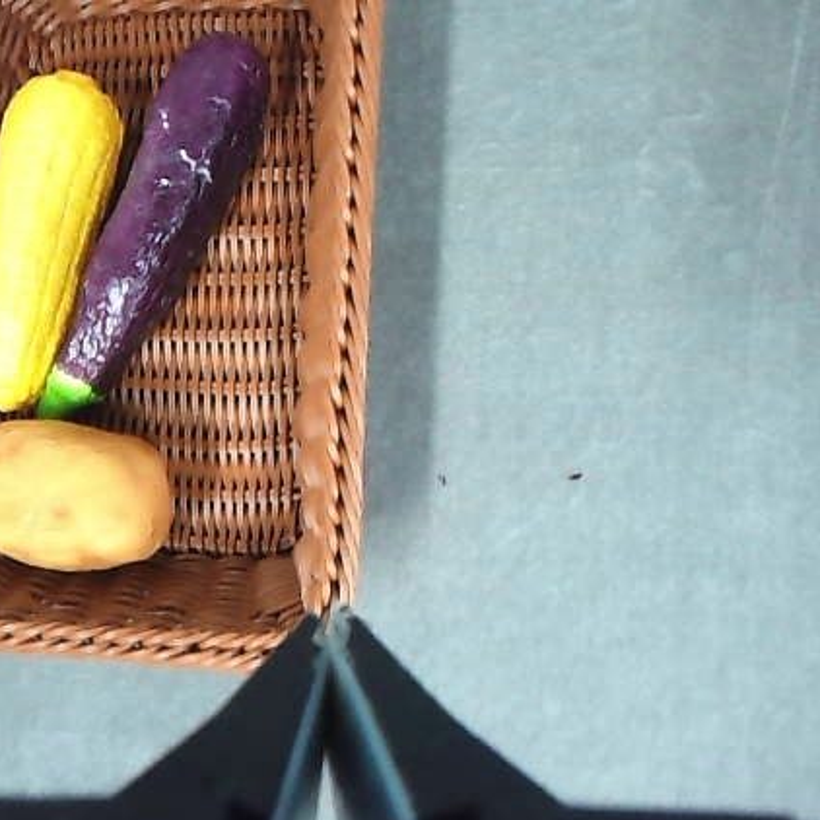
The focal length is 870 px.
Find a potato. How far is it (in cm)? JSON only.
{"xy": [45, 494], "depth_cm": 31.7}
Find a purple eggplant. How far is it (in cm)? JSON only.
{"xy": [205, 115], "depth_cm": 32.0}
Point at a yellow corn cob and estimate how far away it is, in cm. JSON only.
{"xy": [59, 144], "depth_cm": 33.0}
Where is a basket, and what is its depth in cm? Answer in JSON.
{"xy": [243, 389], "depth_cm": 36.8}
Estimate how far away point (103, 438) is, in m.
0.33
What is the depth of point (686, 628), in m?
0.35
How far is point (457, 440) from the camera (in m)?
0.36
